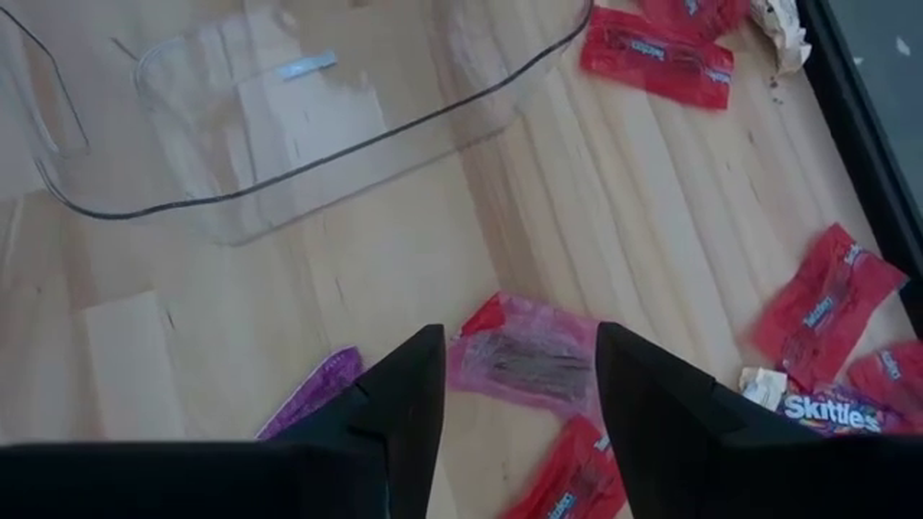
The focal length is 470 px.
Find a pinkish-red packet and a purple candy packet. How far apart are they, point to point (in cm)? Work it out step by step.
Pinkish-red packet: pixel (524, 345), depth ≈ 29.4 cm
Purple candy packet: pixel (338, 372), depth ≈ 28.2 cm
Difference across the image ≈ 11.4 cm
Depth difference = 29.4 - 28.2 = 1.2 cm
Distance = √(difference across the image² + depth difference²) = √(11.4² + 1.2²) = 11.5 cm
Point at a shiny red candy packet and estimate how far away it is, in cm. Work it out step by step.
Pixel: (636, 52)
Edge pixels: (587, 35), (730, 83)
Size in pixels = √((730 - 587)² + (83 - 35)²) = 151 px
Real size ≈ 11.0 cm
Depth = focal length × real size / size in pixels = 470 × 11.0 / 151 = 34.2 cm
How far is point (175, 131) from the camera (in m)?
0.299
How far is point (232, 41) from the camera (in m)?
0.312
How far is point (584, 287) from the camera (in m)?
0.308
